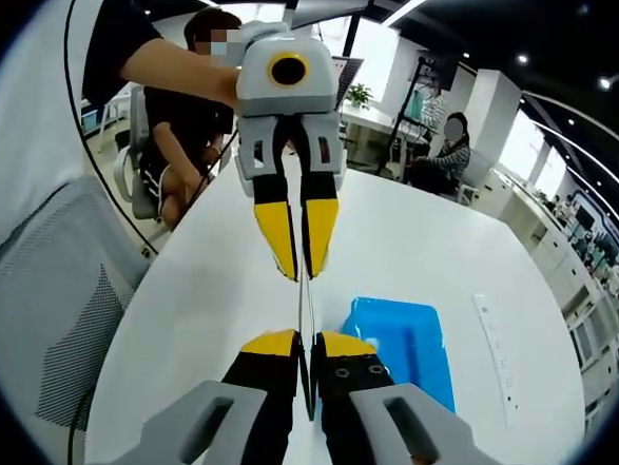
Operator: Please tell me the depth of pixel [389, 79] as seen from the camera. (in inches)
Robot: 128 in
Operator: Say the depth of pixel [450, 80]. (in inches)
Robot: 43 in
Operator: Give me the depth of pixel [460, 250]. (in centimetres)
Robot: 47 cm
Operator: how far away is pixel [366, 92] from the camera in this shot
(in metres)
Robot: 2.53 m
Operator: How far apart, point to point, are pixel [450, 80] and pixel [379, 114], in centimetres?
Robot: 150 cm
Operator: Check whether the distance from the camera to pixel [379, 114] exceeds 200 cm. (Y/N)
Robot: Y
